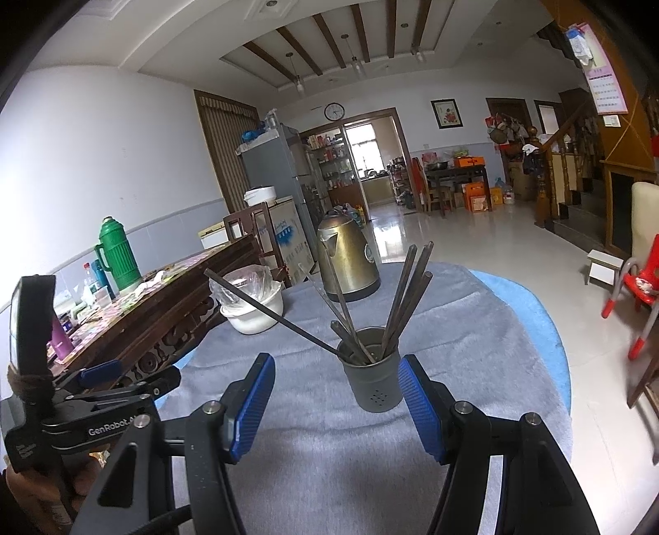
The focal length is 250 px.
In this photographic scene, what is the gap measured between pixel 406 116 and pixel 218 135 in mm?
3259

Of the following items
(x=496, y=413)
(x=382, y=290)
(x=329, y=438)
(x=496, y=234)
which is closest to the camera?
(x=496, y=413)

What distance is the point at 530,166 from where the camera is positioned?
6.443ft

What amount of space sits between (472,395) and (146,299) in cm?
74.2

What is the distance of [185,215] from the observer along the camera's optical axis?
1.897 m

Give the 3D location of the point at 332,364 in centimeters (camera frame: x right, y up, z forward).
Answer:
(-0.1, -14.0, 46.8)

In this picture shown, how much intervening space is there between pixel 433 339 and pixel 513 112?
5575 millimetres

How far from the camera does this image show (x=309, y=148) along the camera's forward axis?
3.998 metres

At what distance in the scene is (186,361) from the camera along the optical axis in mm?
598

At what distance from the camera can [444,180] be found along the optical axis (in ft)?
12.262

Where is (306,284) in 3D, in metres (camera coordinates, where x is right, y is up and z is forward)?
(-0.092, 0.022, 0.879)

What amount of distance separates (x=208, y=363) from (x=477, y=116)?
5.360m

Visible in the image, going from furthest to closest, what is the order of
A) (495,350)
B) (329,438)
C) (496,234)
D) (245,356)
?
(496,234)
(245,356)
(495,350)
(329,438)

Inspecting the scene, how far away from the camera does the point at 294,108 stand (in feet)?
12.658

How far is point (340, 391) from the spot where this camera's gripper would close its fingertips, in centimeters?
29.7

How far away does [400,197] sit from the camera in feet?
15.228

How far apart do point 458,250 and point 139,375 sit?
2.620 meters

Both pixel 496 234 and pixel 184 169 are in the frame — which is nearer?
pixel 184 169

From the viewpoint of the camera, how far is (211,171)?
2272 millimetres

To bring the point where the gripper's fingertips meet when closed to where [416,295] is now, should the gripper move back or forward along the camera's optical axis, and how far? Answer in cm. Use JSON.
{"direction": "forward", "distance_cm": 11.2}

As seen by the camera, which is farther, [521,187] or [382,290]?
[521,187]

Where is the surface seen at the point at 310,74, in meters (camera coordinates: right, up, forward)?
(-0.349, 3.326, 2.825)

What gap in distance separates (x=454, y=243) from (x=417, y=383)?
281.6 cm

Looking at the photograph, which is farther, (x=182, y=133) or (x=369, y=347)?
(x=182, y=133)

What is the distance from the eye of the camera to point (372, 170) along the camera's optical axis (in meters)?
4.543

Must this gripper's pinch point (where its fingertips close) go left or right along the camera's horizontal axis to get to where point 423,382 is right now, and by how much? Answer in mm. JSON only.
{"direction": "right", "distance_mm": 38}

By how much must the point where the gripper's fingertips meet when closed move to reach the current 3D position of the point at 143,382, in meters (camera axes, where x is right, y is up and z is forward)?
(-0.133, -0.027, 0.002)
